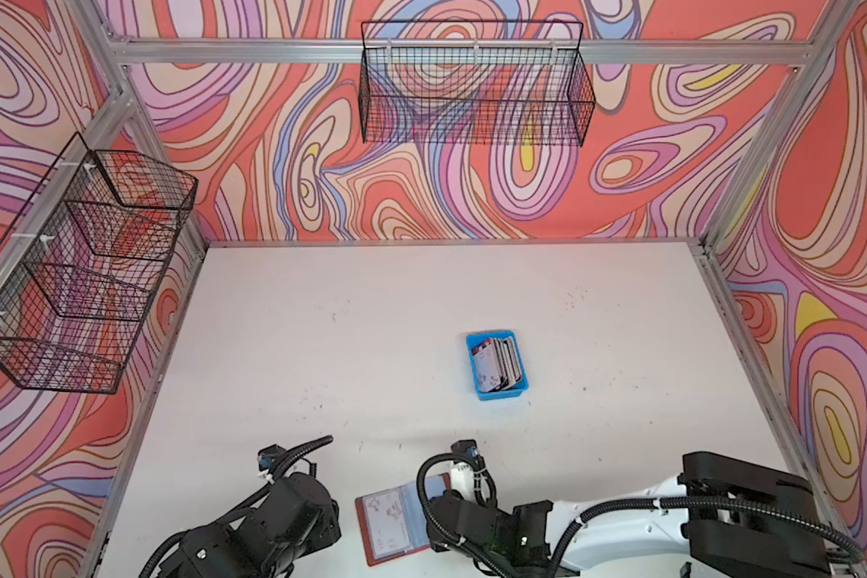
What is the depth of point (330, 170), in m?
1.14
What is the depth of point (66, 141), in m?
0.78
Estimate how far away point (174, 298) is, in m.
1.18
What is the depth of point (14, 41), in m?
0.73
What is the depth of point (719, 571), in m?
0.46
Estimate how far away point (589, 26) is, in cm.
92.8
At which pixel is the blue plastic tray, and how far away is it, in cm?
(498, 364), 98.4 cm
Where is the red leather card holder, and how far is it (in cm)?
(393, 524), 82.7 cm
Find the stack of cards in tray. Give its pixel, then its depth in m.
(498, 368), 0.976 m
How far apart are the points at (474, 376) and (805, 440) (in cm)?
61.7
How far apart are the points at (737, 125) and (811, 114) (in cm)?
12.9
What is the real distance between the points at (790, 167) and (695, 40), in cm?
32.1
